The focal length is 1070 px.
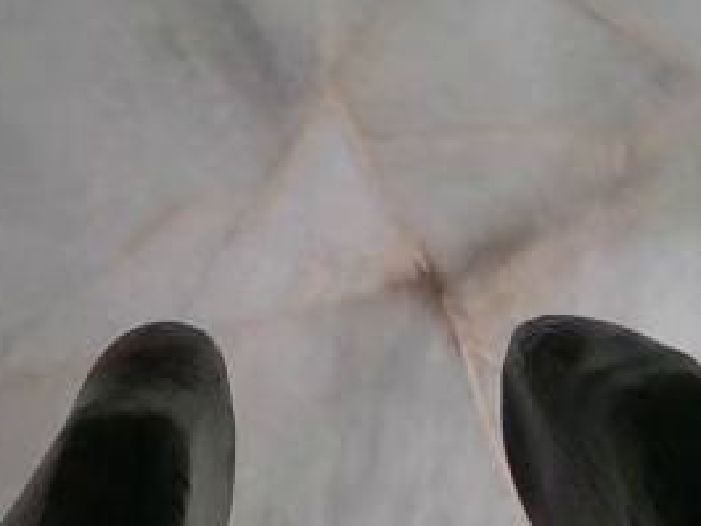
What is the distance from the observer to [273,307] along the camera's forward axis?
665 mm

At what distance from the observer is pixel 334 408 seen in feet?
2.156

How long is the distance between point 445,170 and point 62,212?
9.64 inches

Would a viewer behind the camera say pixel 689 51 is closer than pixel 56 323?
No

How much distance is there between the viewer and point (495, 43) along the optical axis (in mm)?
715

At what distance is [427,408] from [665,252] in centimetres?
18.4

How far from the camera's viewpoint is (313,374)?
0.660 m

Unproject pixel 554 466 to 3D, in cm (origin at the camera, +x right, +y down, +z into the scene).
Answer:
(1.7, 1.7, 9.0)

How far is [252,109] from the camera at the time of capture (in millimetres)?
687

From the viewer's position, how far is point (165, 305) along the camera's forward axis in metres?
0.657

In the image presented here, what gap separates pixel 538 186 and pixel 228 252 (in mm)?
203

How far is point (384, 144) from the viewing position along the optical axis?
693 millimetres

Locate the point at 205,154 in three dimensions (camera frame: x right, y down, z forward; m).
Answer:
(-0.093, -0.068, 0.678)

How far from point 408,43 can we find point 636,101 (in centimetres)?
15.3

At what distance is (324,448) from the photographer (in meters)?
0.652

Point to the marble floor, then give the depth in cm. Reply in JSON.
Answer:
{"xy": [72, 56], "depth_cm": 68.1}
